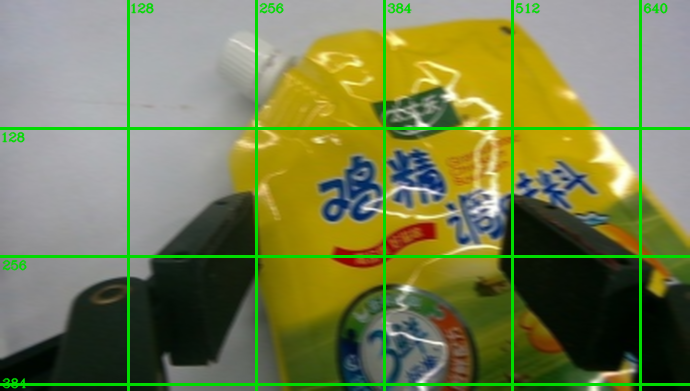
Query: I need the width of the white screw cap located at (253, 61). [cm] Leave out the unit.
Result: 2.2
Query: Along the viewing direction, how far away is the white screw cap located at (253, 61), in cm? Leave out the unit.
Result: 12.1
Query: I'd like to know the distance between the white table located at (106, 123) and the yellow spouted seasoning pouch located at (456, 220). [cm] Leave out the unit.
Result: 13.5
